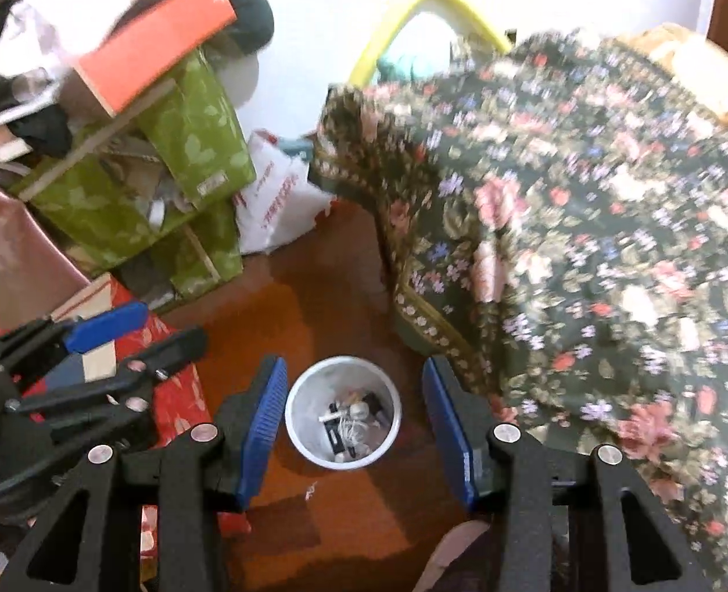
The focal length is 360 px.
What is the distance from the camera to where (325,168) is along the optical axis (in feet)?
1.811

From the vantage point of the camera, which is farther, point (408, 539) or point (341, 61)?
point (341, 61)

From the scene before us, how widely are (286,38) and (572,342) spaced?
98.2 cm

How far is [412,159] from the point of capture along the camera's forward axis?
0.383 metres

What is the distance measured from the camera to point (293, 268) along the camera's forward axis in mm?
918

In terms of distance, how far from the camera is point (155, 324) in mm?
674

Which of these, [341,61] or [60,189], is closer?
[60,189]

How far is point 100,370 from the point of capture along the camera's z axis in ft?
1.553

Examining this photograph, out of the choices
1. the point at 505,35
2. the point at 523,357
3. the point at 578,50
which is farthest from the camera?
the point at 505,35

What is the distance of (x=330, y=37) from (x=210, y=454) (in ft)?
3.545

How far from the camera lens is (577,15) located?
949 mm

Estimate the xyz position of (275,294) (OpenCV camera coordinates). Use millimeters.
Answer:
(-224, -3, 884)

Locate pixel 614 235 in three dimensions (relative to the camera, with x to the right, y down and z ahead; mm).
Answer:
(265, -60, 307)

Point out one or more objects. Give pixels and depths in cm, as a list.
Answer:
- small white scrap [311, 489]: 64.6 cm
- dark floral cloth [623, 270]: 28.6 cm
- orange box [158, 43]: 32.8 cm
- white plastic bag [278, 200]: 85.6 cm

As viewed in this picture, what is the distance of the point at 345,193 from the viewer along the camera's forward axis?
0.565m

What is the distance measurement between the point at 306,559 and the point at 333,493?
159 millimetres

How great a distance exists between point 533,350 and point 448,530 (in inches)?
19.37

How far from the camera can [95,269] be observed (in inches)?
23.05
